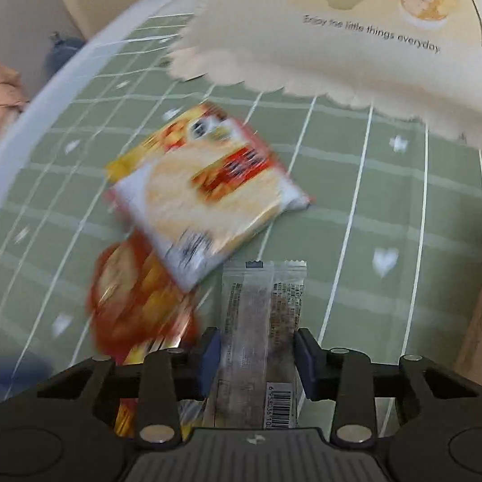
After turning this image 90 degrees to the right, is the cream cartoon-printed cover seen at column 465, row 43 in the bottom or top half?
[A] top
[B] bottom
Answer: [B] bottom
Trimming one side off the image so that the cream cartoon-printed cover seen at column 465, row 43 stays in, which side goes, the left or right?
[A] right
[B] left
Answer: [B] left
